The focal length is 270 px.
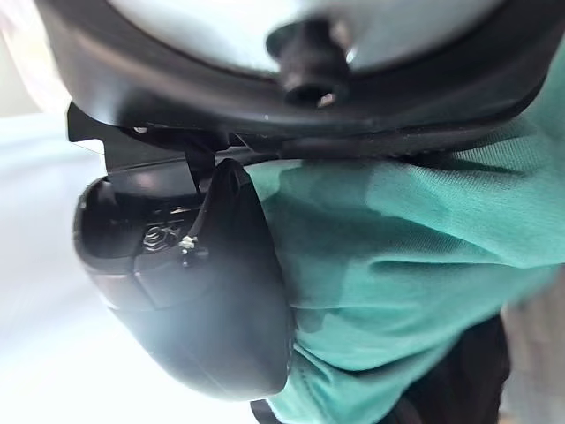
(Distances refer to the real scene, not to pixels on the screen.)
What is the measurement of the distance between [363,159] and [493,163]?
3.2 cm

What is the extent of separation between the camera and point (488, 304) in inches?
3.91

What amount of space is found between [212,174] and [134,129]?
19mm

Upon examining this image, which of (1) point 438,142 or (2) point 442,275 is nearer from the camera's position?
(1) point 438,142

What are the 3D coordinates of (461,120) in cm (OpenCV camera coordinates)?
(3.7, -2.0, 5.7)

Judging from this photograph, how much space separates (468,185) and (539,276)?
0.149ft

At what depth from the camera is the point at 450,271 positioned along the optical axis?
8.7 cm

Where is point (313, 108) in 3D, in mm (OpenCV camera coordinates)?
(5, -20, 51)

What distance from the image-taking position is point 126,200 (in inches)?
2.53

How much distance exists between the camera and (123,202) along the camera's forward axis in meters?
0.064

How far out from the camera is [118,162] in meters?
0.061

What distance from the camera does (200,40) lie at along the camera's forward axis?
4.3 cm

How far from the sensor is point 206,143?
6.6 cm

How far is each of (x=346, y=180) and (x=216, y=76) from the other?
0.153ft

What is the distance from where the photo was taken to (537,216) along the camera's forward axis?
0.067 m

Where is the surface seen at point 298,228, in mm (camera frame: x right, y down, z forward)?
(4, 4, 91)

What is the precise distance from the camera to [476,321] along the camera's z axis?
0.124m

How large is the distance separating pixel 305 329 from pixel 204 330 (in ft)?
0.179

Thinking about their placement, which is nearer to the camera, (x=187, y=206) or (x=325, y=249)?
(x=187, y=206)

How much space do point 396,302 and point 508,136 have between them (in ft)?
0.191
